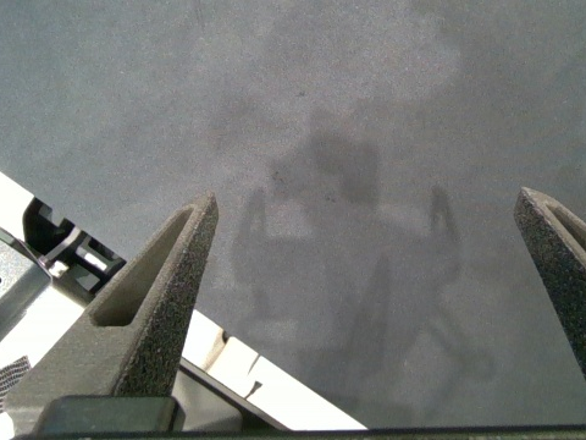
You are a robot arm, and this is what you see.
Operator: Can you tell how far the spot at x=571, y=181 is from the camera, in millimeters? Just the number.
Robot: 203
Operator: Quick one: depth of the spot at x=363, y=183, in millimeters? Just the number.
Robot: 217
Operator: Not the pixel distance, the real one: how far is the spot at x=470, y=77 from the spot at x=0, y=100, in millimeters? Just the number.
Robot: 255
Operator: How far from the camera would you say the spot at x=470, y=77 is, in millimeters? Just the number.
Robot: 200
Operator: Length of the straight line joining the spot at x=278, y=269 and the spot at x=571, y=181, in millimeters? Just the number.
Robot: 171
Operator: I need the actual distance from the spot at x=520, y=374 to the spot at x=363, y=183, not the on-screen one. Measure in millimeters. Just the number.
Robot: 150
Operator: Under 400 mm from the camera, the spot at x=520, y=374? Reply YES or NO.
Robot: YES
